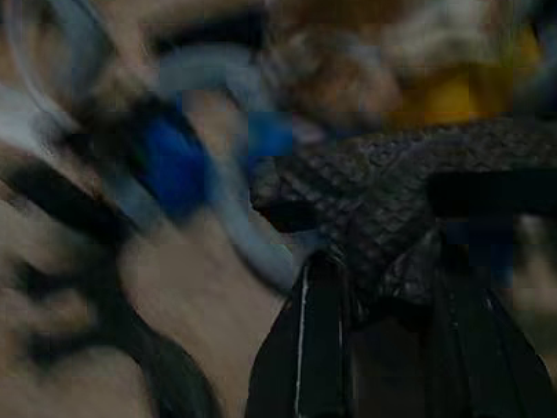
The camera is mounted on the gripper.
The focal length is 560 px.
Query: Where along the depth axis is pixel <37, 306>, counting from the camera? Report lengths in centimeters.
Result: Approximately 16.2 cm.
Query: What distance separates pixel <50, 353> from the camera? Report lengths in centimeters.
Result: Approximately 15.5 cm.
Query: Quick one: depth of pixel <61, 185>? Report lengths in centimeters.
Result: Approximately 15.4 cm.
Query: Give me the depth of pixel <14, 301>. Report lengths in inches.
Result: Approximately 6.5 in.
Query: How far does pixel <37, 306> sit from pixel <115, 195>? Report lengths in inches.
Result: Approximately 1.4 in.
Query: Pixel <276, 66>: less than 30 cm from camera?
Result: Yep.
